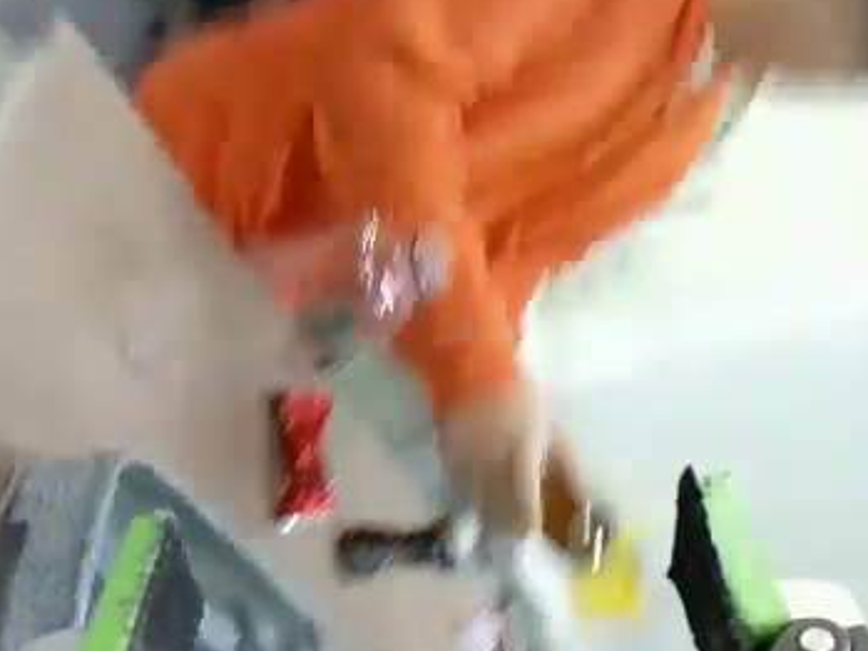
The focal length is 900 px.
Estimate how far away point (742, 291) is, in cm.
246.7
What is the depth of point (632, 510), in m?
3.039
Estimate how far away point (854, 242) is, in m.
2.327
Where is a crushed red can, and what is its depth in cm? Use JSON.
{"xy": [302, 411], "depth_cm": 78.7}
